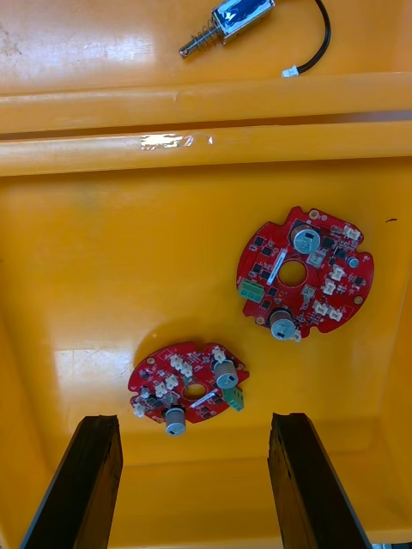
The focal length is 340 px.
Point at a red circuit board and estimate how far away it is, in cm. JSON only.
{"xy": [262, 252], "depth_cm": 23.0}
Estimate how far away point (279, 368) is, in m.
0.273
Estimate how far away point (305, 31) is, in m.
0.186
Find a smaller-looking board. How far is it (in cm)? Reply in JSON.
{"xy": [209, 382], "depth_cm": 26.2}
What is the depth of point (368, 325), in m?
0.260
